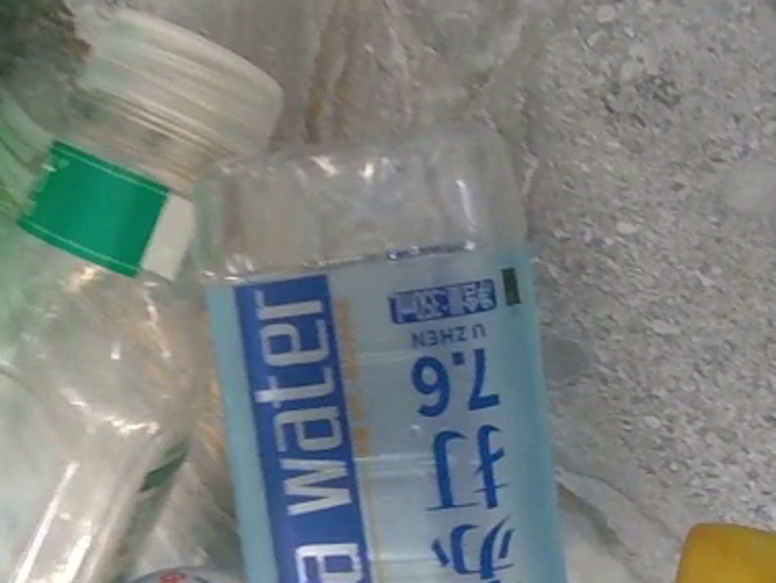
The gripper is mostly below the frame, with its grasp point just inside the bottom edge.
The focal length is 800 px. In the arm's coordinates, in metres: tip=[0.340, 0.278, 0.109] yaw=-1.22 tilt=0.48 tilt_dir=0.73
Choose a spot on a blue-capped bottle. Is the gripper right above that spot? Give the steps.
Blue-capped bottle: pixel (368, 276)
Going straight down, the gripper lands at: (374, 489)
Error right in the picture ≈ 0.001 m
Error up in the picture ≈ 0.034 m
Picture right, in the arm's axes = (cos(yaw), sin(yaw)) = (cos(-1.22), sin(-1.22)) = (0.344, -0.939)
Picture up, in the arm's axes = (-sin(yaw), cos(yaw)) = (0.939, 0.344)
Move = error right * picture right + error up * picture up = 0.001 * (0.344, -0.939) + 0.034 * (0.939, 0.344) = (0.032, 0.011) m
New position = tip + move = (0.340, 0.278) + (0.032, 0.011) = (0.372, 0.289) m
Distance to move = sqrt(0.032^2 + 0.011^2) = 0.034 m
Lined up (within 0.02 m)? 0.034 >= 0.02, so no
